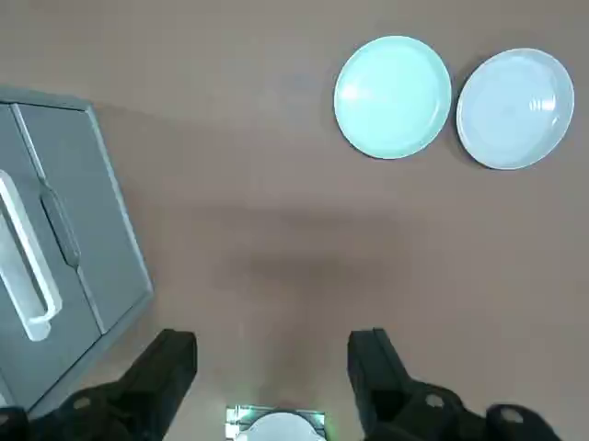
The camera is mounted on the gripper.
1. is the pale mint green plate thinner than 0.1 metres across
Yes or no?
no
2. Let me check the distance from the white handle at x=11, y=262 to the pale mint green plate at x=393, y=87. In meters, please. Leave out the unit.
0.555
